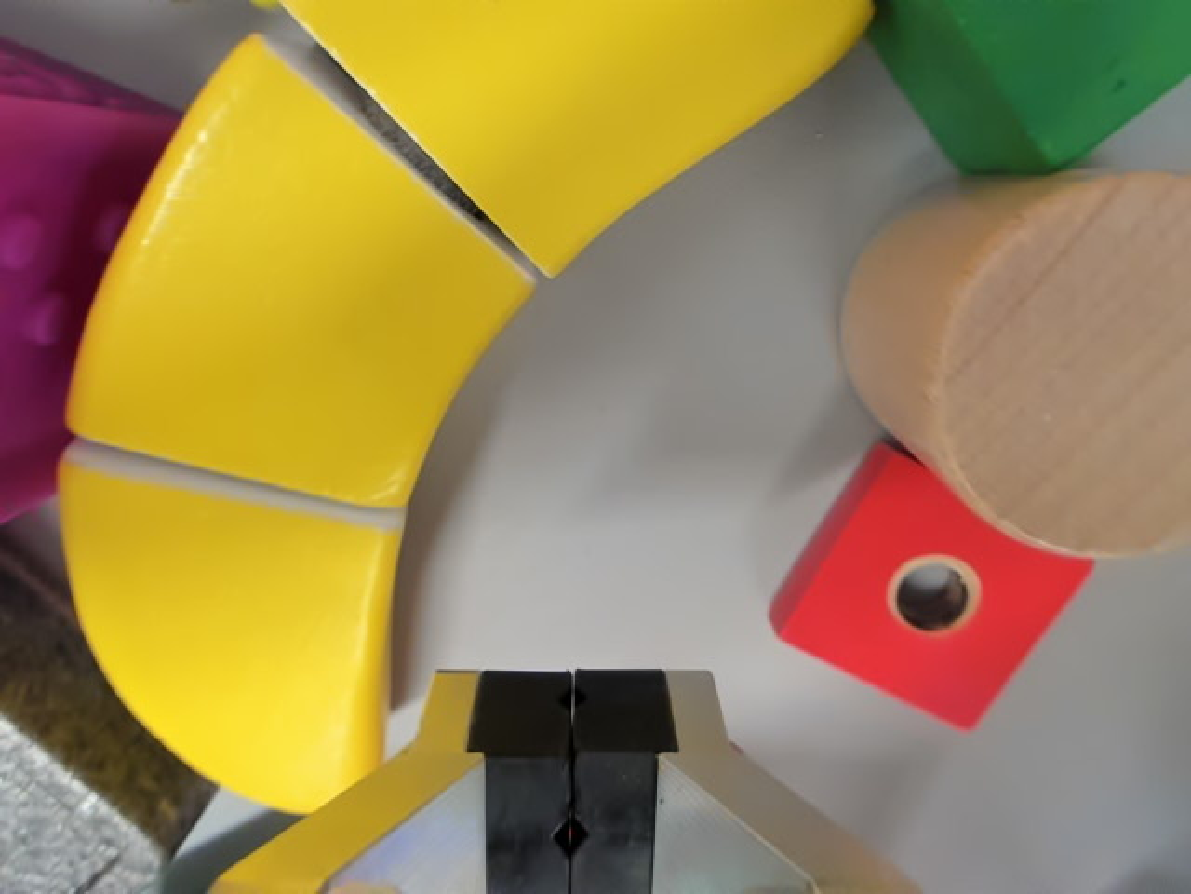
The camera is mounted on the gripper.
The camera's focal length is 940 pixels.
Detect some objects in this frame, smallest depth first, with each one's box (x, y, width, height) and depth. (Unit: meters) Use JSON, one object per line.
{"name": "wooden cylinder", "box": [843, 171, 348, 384], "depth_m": 0.099}
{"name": "magenta plastic block", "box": [0, 43, 177, 479], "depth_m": 0.103}
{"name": "green block", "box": [869, 0, 322, 173], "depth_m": 0.103}
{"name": "yellow segmented toy", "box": [60, 0, 811, 812], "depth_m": 0.110}
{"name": "red wooden block", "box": [770, 443, 324, 285], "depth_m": 0.148}

